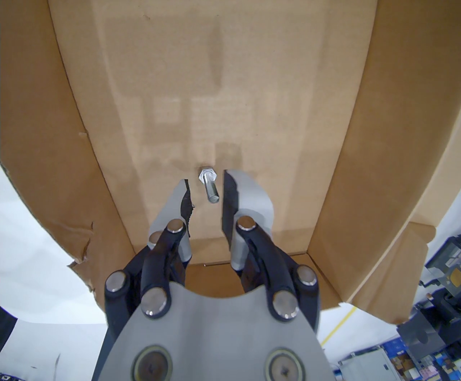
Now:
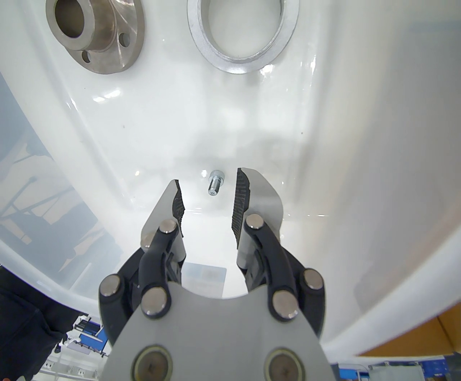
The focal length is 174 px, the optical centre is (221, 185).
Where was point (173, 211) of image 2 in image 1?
on the gripper
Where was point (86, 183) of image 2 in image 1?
out of view
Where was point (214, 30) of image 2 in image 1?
out of view
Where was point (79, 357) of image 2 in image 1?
out of view
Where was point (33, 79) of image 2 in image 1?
out of view
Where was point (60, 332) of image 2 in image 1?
out of view
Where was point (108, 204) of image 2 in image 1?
out of view
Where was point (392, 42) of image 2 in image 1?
out of view
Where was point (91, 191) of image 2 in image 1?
out of view
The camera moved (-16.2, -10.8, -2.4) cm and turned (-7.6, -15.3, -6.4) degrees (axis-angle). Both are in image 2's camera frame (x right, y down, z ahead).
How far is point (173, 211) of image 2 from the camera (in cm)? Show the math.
Match in image 1: it moves with the camera, so can't triangulate
Estimated depth ≈ 9.8 cm
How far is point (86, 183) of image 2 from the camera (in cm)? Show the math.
Match in image 1: out of view, so can't triangulate
Estimated depth ≈ 18.7 cm
